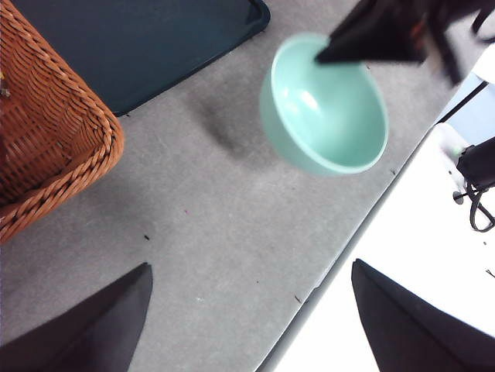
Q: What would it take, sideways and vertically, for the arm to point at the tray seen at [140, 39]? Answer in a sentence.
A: Shift it 0.121 metres left and 0.085 metres up.
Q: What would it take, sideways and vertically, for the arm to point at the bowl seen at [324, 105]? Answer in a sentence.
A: Shift it 0.072 metres right and 0.023 metres up.
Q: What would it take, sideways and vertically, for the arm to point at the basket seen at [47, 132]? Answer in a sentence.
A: Shift it 0.177 metres left and 0.009 metres up.
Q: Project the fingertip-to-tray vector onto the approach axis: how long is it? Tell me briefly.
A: Estimated 0.300 metres.
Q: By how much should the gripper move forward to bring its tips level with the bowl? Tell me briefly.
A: 0.264 metres.
